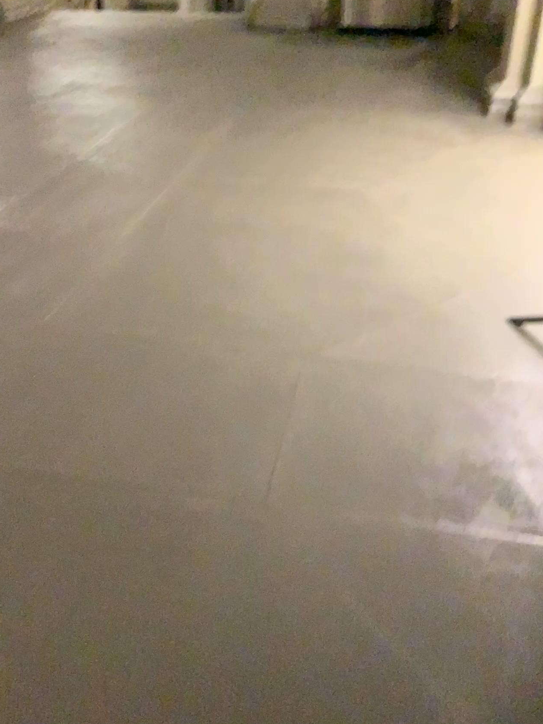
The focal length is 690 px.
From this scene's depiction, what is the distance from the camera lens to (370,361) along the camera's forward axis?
7.89 ft

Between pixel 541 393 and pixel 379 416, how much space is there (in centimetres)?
56

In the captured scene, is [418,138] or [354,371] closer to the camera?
[354,371]

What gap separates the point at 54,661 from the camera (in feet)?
4.78

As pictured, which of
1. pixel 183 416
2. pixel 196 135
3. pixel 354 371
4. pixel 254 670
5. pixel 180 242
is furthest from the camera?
pixel 196 135

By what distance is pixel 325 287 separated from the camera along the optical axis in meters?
2.87

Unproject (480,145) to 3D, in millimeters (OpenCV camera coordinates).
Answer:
(1445, -1501, 4731)

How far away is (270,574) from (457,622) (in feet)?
1.43

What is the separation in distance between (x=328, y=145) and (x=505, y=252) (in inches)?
74.1

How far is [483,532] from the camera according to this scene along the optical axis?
1763 mm

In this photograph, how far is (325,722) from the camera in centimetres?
135

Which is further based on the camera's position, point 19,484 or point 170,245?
point 170,245

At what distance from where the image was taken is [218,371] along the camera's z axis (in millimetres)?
2353

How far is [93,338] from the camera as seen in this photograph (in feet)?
8.30

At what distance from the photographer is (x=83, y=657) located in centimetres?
146

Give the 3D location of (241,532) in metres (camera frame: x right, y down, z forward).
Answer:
(-0.08, 0.43, 1.76)

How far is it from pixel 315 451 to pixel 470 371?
0.69m

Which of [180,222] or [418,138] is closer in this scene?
[180,222]

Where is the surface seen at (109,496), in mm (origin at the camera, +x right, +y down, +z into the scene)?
(-437, 362, 1862)

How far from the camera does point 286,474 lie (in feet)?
6.35

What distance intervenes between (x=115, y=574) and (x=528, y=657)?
0.94m

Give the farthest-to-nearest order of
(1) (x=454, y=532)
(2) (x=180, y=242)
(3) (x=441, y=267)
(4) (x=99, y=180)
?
(4) (x=99, y=180)
(2) (x=180, y=242)
(3) (x=441, y=267)
(1) (x=454, y=532)

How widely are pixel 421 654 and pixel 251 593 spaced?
397 mm
